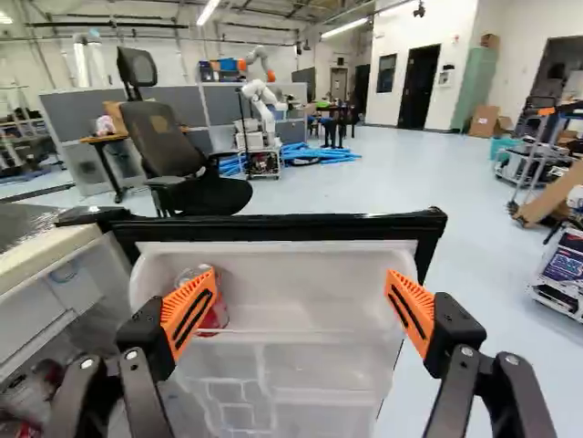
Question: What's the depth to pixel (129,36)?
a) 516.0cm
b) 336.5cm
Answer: a)

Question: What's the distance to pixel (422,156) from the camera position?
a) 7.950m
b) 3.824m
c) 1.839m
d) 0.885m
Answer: b)

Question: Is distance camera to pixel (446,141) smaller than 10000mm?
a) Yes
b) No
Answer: a)

